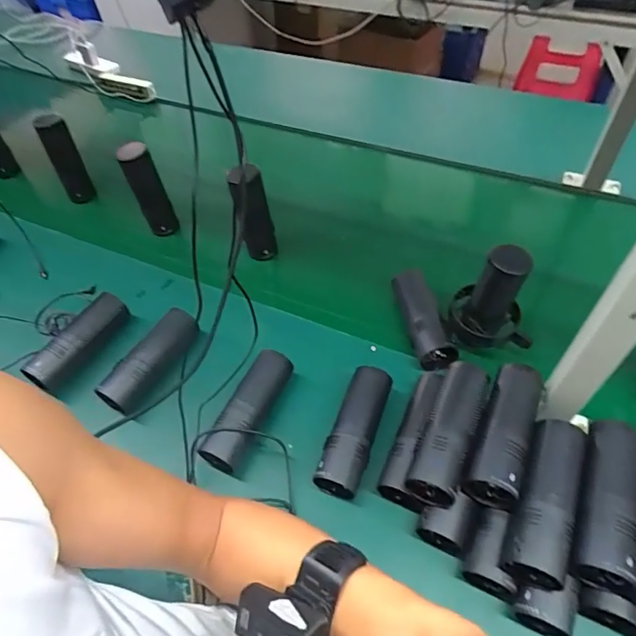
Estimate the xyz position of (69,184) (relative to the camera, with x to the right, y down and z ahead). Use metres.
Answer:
(-0.497, -0.268, 0.931)

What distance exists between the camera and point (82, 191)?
955 millimetres

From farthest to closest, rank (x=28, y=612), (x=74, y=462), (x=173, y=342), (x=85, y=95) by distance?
(x=85, y=95) > (x=173, y=342) > (x=74, y=462) > (x=28, y=612)

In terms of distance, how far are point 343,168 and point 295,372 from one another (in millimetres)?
674

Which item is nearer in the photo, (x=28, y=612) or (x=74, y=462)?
(x=28, y=612)

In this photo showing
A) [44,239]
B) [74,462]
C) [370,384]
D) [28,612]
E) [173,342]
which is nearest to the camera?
[28,612]

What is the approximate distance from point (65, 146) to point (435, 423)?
2.738 ft

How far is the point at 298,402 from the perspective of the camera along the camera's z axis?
0.654 m

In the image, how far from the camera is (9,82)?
138.5cm

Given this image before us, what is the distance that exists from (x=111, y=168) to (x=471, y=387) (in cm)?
125.1

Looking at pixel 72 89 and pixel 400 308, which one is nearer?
pixel 400 308

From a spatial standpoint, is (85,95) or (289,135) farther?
(85,95)

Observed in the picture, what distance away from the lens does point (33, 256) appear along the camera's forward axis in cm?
85.8

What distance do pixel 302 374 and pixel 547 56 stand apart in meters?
2.389

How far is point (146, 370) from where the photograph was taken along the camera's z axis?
0.644 m

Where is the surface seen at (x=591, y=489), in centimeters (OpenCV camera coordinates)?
(27.4, 17.2, 46.5)

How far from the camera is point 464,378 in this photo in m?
0.552

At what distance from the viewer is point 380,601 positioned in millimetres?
291

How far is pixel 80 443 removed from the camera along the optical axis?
0.285 meters

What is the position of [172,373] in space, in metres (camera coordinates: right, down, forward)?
(-0.202, 0.077, 0.644)

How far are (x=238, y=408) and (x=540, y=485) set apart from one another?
350 millimetres

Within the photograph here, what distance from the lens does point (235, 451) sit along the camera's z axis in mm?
566

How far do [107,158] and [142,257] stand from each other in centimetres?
67.6
